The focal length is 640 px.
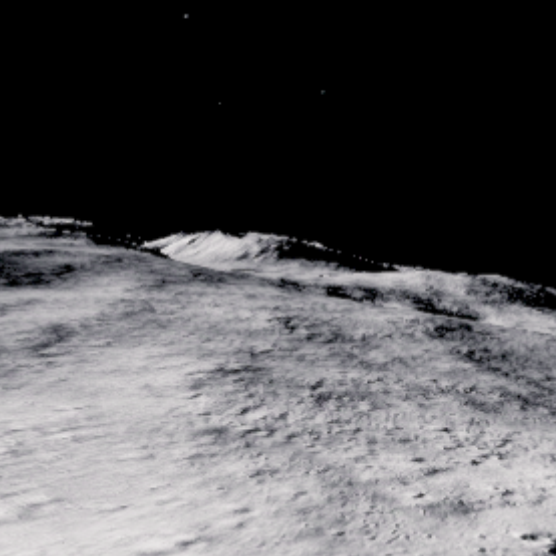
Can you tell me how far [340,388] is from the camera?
167 ft

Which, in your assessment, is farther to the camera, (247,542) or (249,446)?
(249,446)

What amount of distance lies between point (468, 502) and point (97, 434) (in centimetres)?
1746

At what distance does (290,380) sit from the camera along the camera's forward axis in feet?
170

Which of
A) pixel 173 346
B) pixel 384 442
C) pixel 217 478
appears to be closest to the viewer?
pixel 217 478

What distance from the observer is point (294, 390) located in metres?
48.0

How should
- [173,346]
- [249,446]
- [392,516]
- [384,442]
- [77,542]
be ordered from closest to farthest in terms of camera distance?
[77,542], [392,516], [249,446], [384,442], [173,346]

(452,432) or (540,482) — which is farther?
(452,432)

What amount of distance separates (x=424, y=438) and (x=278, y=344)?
107ft

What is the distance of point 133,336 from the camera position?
6413 cm

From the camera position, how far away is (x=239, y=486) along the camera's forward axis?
77.7 feet

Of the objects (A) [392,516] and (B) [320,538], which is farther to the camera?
(A) [392,516]

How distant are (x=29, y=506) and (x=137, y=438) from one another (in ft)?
35.3

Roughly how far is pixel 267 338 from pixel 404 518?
1985 inches

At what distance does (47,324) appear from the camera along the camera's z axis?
66132 mm

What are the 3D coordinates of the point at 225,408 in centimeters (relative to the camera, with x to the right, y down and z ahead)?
(-351, 802, 3995)

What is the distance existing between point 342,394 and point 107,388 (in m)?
16.9

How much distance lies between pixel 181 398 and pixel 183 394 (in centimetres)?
126

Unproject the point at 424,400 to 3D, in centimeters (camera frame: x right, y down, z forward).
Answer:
(1006, 886, 4996)

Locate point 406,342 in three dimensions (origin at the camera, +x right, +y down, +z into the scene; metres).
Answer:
(13.97, 7.39, 78.53)

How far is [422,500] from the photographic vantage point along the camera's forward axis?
917 inches

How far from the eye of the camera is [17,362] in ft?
162

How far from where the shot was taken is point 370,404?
45.8 meters
